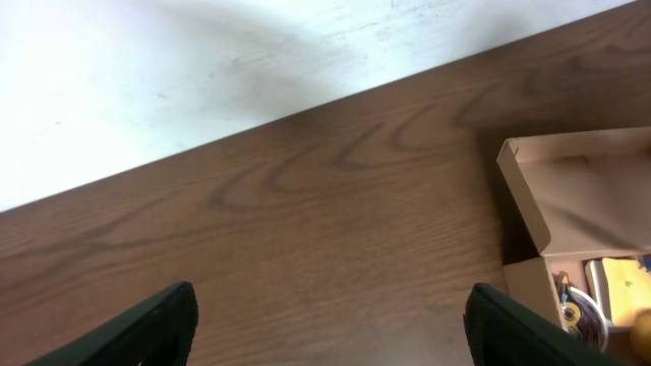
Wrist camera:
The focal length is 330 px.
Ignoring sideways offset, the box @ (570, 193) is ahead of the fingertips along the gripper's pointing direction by 11.8 inches.
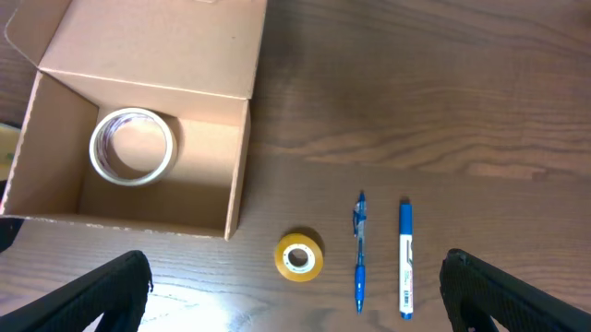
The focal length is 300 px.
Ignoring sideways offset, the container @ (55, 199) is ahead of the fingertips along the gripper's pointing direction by 7.7 inches.
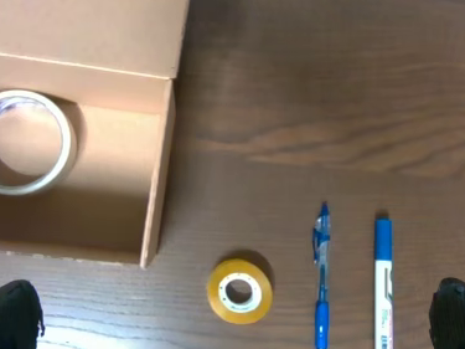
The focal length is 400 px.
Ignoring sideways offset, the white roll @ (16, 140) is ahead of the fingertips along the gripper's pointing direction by 10.4 inches.
